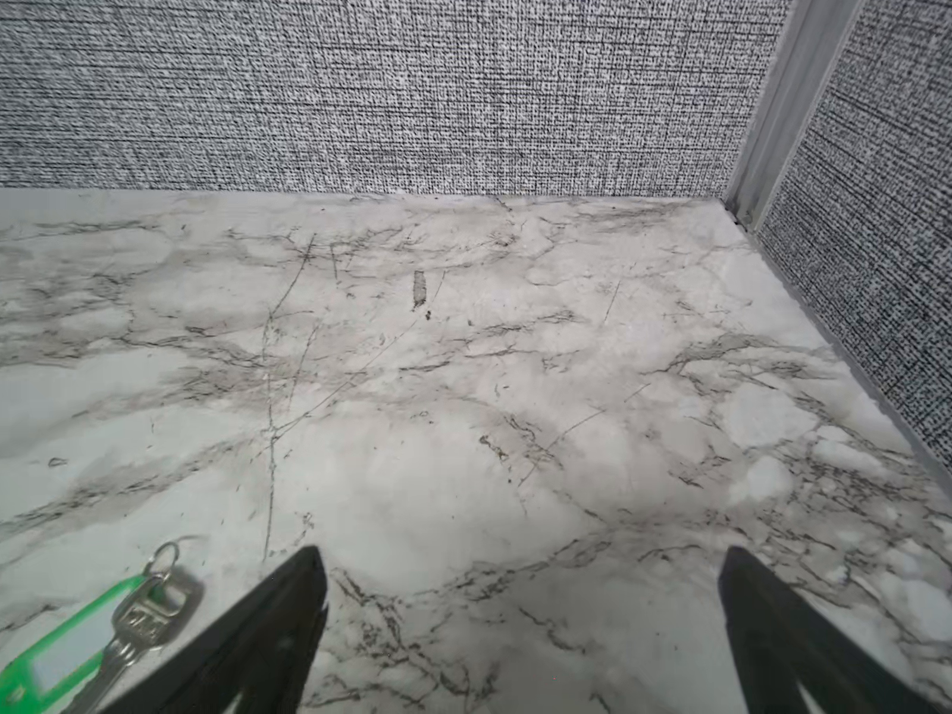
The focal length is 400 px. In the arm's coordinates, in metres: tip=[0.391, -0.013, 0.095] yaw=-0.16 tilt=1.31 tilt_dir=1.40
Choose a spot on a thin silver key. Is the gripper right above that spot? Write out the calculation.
Thin silver key: pixel (147, 620)
Where the gripper would land: (515, 663)
Error right in the image ~ -0.143 m
Error up in the image ~ 0.013 m
Image right, in the arm's axes = (cos(yaw), sin(yaw)) = (cos(-0.16), sin(-0.16)) = (0.987, -0.159)
Image up, in the arm's axes = (-sin(yaw), cos(yaw)) = (0.159, 0.987)
Move = error right * image right + error up * image up = -0.143 * (0.987, -0.159) + 0.013 * (0.159, 0.987) = (-0.139, 0.036) m
New position = tip + move = (0.391, -0.013) + (-0.139, 0.036) = (0.252, 0.023) m
Distance to move = sqrt((-0.139)**2 + 0.036**2) = 0.144 m
Lined up (within 0.02 m)? 0.144 >= 0.02, so no
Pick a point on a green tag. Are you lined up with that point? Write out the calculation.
Green tag: pixel (60, 660)
Where the gripper would land: (515, 663)
Error right in the image ~ -0.165 m
Error up in the image ~ 0.002 m
Image right, in the arm's axes = (cos(yaw), sin(yaw)) = (cos(-0.16), sin(-0.16)) = (0.987, -0.159)
Image up, in the arm's axes = (-sin(yaw), cos(yaw)) = (0.159, 0.987)
Move = error right * image right + error up * image up = -0.165 * (0.987, -0.159) + 0.002 * (0.159, 0.987) = (-0.163, 0.028) m
New position = tip + move = (0.391, -0.013) + (-0.163, 0.028) = (0.228, 0.015) m
Distance to move = sqrt((-0.163)**2 + 0.028**2) = 0.165 m
Lined up (within 0.02 m)? 0.165 >= 0.02, so no
